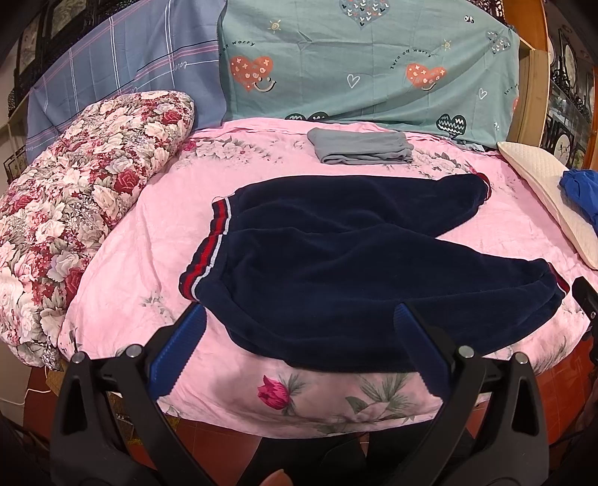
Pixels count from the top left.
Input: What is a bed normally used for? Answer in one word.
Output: Sleeping
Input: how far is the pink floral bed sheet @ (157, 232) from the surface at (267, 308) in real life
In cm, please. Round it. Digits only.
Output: 26
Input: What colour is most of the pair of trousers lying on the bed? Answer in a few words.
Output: Dark navy blue
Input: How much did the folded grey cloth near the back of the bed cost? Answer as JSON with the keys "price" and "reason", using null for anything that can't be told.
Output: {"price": null, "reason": "The photo doesn't show what the folded cloth cost."}
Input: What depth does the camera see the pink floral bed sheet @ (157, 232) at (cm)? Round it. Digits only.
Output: 34
